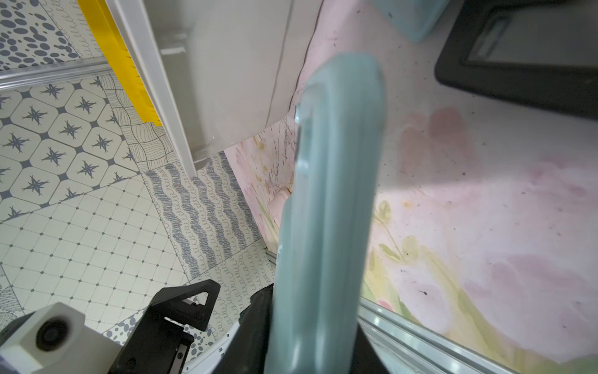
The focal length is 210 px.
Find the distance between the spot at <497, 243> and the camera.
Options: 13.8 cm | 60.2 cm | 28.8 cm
13.8 cm

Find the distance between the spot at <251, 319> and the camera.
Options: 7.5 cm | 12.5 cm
7.5 cm

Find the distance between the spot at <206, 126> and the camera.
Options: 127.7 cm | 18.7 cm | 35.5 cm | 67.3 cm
18.7 cm

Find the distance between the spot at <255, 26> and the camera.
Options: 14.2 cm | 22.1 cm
14.2 cm

